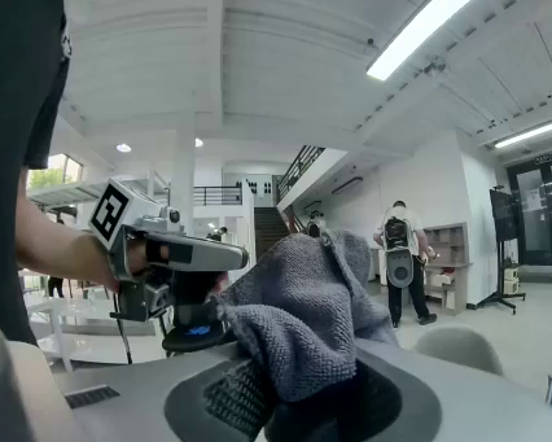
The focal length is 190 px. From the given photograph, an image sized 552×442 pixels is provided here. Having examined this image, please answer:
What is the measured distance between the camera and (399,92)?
1983 mm

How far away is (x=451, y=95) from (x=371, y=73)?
165.0cm

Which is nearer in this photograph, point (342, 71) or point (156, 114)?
point (342, 71)

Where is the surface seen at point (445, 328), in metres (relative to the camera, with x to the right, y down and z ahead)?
(0.623, 0.396, 0.503)

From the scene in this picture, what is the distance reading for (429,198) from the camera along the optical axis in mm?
2880

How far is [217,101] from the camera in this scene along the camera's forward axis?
6.831ft

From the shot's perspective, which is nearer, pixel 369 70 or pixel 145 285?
pixel 145 285

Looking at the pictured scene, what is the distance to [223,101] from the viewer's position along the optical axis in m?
2.343

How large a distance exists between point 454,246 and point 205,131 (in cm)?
405.8

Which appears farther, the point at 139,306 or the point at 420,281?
the point at 420,281

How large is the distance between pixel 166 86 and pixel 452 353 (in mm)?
3175

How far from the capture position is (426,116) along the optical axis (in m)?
2.340

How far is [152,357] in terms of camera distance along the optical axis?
5.084ft

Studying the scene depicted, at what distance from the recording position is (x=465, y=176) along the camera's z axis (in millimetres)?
2214

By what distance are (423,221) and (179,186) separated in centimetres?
393.4

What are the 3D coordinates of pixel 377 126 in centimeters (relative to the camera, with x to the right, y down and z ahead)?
(143.7, -142.0, 250.8)

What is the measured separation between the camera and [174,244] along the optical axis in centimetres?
21.4
